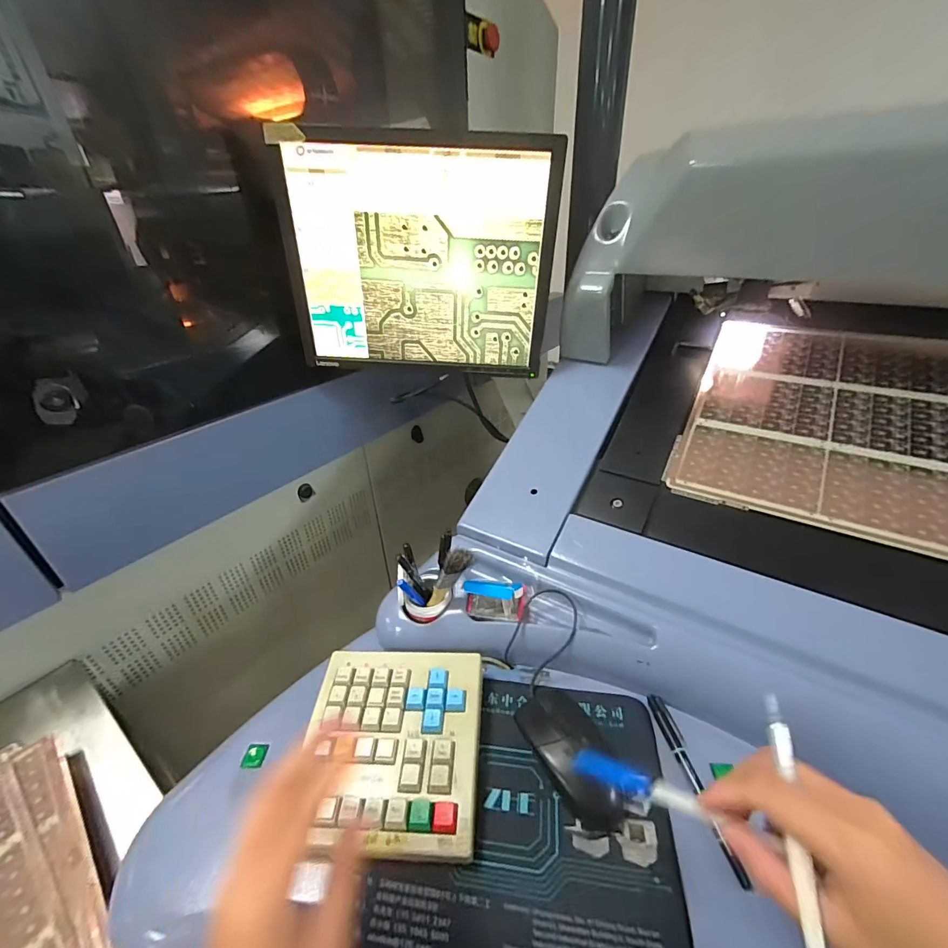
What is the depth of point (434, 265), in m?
0.584
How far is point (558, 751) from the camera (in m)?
0.361
